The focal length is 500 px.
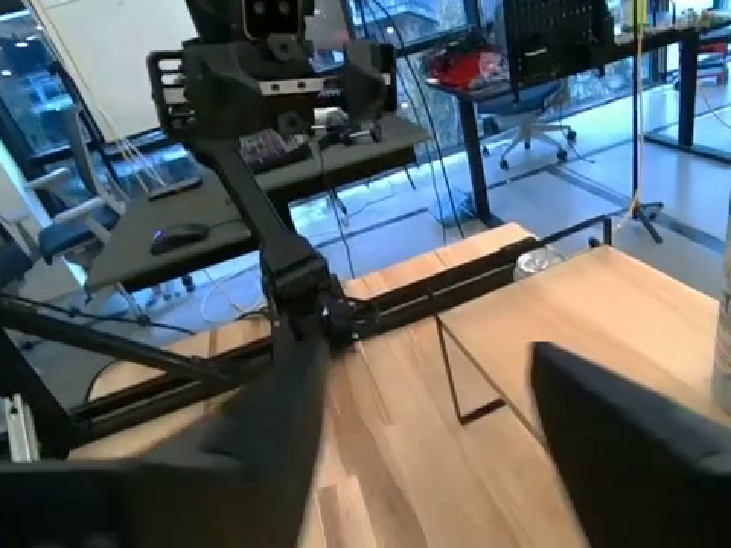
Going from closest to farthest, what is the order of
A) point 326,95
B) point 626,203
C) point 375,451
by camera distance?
point 326,95
point 375,451
point 626,203

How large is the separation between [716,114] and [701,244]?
5.465 ft

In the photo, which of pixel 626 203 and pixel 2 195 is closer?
pixel 626 203

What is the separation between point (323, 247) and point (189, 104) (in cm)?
267.4

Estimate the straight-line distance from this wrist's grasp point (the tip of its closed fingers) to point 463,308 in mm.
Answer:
372

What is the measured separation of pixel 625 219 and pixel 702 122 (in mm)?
1372

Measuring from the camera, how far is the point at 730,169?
2532 mm

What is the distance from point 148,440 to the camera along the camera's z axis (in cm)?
66.1

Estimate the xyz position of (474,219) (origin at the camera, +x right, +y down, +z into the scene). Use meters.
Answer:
(0.628, -0.310, 2.801)

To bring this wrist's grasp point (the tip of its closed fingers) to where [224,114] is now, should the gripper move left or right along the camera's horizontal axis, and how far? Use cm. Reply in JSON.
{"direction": "left", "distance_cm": 10.9}

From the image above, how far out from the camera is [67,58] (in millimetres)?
2888

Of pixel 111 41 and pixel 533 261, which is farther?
pixel 111 41

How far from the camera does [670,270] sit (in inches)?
77.60

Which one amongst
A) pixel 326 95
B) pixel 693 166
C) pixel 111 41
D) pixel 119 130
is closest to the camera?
pixel 326 95

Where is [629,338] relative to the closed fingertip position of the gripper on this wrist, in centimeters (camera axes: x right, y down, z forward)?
(19.1, 3.2, 26.7)

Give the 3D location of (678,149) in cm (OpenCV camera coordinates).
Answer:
(192.5, -76.4, 290.5)

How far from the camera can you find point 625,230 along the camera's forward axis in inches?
91.42

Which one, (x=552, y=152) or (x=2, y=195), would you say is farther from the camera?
(x=552, y=152)

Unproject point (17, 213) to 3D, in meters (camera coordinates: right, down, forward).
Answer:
(-2.016, -0.350, 2.971)

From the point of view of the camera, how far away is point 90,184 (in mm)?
2844

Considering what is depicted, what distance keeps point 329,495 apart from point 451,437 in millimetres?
140

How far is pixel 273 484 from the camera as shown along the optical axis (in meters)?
0.071

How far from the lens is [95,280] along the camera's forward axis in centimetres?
102.4

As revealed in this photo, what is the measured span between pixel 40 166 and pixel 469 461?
3679 millimetres

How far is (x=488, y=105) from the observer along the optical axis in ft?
9.406

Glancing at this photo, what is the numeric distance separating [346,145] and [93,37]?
8.383 feet

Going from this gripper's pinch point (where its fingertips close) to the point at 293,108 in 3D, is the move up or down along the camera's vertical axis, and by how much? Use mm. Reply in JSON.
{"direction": "up", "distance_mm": 144}
